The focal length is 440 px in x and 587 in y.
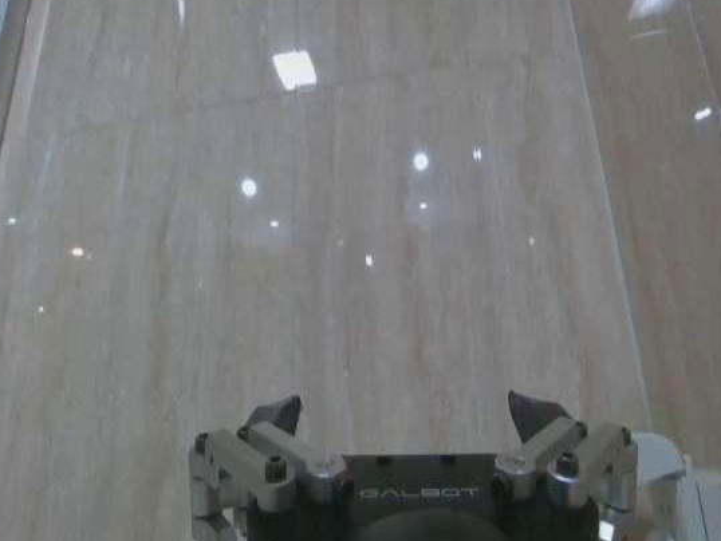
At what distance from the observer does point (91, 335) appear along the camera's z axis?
72.0 centimetres

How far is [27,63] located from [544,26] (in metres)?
0.990

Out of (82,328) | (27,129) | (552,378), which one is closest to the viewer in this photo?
(552,378)

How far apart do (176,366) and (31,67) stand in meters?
0.597

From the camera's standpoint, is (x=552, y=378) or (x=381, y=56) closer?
(x=552, y=378)

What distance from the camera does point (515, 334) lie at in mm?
590

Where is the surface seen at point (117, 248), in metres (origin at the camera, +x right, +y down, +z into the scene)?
(-0.406, -0.027, 0.754)

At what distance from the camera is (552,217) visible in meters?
0.621

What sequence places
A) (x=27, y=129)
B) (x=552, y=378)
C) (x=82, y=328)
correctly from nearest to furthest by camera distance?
(x=552, y=378), (x=82, y=328), (x=27, y=129)

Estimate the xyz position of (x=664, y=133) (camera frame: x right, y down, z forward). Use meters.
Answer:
(0.341, -0.116, 0.458)

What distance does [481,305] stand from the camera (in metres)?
0.610

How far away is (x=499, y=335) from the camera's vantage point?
59.4 cm

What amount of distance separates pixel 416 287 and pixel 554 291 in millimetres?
196

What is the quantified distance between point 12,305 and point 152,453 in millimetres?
341

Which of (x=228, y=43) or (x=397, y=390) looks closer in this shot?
(x=397, y=390)

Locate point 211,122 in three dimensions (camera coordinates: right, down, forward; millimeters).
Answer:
(-261, -196, 785)

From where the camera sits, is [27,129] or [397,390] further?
[27,129]

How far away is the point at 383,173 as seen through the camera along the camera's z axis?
695mm

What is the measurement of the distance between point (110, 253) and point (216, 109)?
0.843 ft

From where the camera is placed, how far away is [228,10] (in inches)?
33.43

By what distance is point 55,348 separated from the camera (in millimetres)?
726

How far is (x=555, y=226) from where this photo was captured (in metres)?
0.617

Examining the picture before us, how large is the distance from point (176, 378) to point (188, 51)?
46.5 centimetres
